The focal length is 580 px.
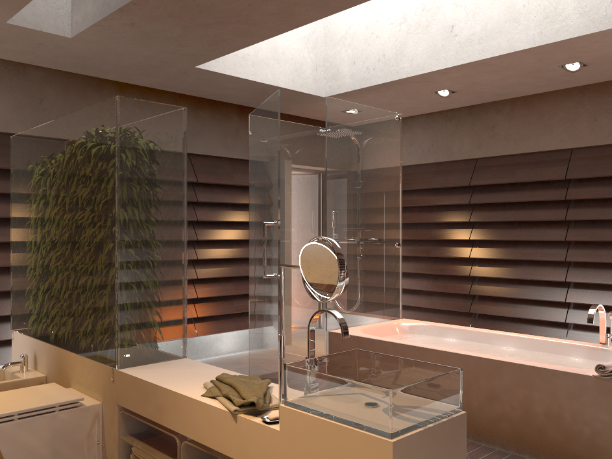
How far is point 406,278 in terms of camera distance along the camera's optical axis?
6668mm

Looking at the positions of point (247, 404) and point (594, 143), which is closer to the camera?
point (247, 404)

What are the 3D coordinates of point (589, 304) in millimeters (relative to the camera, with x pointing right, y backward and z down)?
(2541, -5172, 669)

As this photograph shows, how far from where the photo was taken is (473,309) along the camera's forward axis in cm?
601

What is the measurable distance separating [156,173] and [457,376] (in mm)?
1644

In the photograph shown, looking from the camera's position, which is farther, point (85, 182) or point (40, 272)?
point (40, 272)

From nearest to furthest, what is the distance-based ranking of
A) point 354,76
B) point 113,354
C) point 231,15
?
1. point 113,354
2. point 231,15
3. point 354,76

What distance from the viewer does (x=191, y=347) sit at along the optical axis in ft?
19.0

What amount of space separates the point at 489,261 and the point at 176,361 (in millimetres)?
4132

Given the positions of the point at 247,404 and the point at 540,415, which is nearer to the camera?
the point at 247,404

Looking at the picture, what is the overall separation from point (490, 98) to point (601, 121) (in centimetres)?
99

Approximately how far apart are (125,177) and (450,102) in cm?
401

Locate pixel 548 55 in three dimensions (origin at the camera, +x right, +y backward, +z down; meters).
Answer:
(1.76, -4.21, -1.26)

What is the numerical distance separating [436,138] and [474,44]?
211cm

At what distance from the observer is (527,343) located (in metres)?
3.92

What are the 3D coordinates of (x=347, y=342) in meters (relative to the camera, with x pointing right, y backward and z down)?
(0.29, -4.03, 0.79)

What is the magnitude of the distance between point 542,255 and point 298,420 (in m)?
4.45

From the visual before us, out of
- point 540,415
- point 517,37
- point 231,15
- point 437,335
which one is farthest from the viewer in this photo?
point 437,335

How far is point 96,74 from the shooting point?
468 centimetres

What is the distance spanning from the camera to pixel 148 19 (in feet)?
11.4

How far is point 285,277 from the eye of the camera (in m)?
5.08

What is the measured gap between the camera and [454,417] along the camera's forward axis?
5.35ft

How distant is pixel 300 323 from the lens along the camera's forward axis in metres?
5.20
